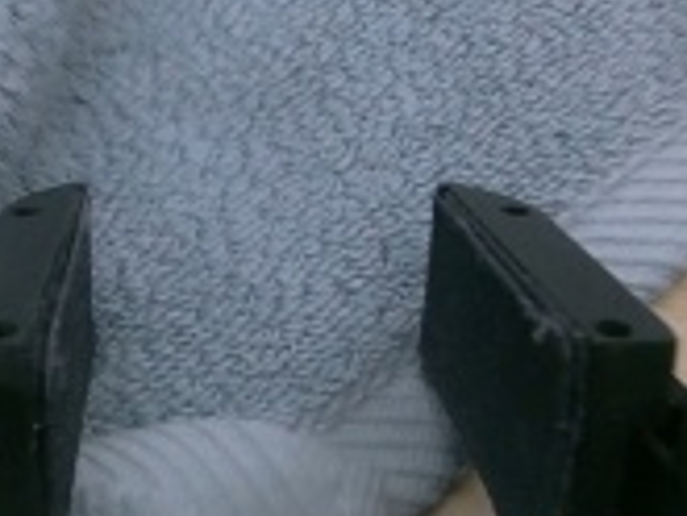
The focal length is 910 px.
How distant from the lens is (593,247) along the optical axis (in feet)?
0.370

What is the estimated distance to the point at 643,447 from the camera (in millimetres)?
78

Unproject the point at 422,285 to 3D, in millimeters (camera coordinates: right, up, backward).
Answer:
(9, -3, -111)

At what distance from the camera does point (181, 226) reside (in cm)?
10.8

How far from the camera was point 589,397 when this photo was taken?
3.00 inches

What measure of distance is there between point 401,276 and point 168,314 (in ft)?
0.092

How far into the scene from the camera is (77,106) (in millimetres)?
111

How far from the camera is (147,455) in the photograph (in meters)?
0.091

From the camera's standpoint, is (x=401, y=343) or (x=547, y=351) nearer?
(x=547, y=351)

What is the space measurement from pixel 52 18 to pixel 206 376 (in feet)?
0.179

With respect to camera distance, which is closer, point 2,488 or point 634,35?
point 2,488

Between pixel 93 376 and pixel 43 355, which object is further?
pixel 93 376

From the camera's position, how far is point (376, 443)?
0.101 m

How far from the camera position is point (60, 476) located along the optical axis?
0.250 ft

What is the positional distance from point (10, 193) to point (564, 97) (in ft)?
0.237

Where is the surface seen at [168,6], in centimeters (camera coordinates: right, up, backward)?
(-2.6, 3.8, -13.3)

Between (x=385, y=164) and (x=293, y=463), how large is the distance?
4.2 centimetres

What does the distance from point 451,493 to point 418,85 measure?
5.3 cm

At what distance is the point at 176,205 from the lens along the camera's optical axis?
0.358 feet

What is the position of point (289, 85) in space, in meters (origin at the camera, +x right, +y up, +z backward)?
(-0.007, 0.023, -0.120)

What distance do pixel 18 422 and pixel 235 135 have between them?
0.180 ft
